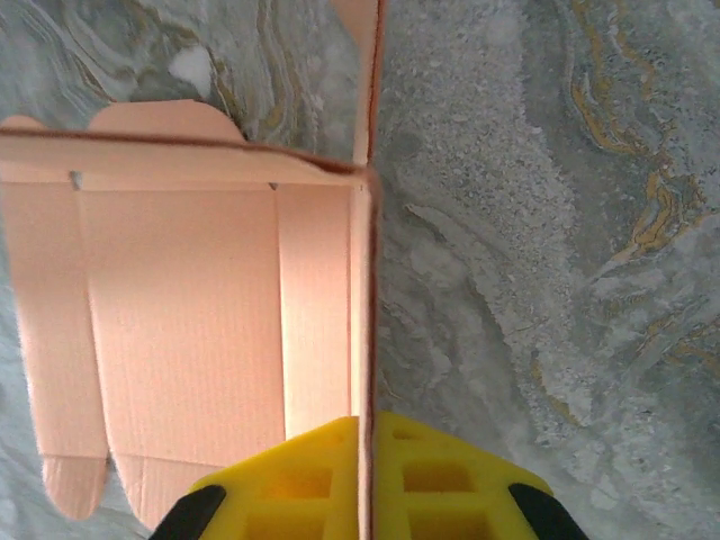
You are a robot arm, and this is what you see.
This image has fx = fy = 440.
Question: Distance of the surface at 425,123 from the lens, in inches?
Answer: 7 inches.

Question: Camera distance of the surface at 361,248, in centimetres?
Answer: 18 centimetres.

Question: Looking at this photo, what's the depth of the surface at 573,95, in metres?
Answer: 0.16 metres.

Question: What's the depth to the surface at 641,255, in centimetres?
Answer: 17 centimetres.

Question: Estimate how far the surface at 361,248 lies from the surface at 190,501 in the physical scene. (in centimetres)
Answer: 13 centimetres.

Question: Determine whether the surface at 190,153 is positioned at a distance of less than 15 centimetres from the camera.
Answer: No.

